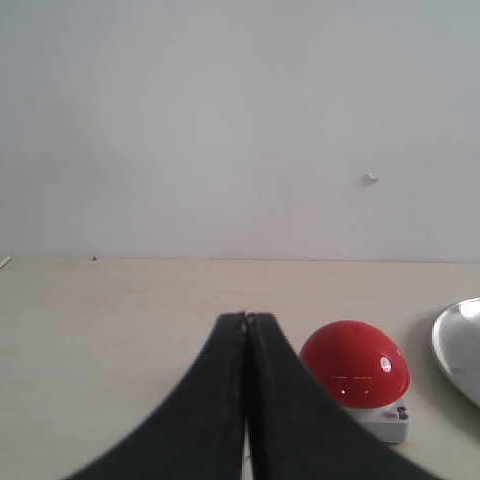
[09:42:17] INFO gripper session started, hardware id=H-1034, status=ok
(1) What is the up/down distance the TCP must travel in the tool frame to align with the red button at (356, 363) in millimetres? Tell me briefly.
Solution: 176 mm down in the wrist view.
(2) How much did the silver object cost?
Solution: I can't tell its price from the photo.
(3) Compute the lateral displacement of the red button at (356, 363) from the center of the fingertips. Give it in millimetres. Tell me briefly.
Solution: 89 mm right to line up with the red button at (356, 363).
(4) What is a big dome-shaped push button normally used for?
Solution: It is pressed by hand to trigger something, such as a buzzer, a light or a stop signal.
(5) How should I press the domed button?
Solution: Push straight down on the top of the red dome so the base doesn't tip.
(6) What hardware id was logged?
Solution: H-1034
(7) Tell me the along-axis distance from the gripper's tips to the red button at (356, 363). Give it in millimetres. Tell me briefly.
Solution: Close to 229 mm.
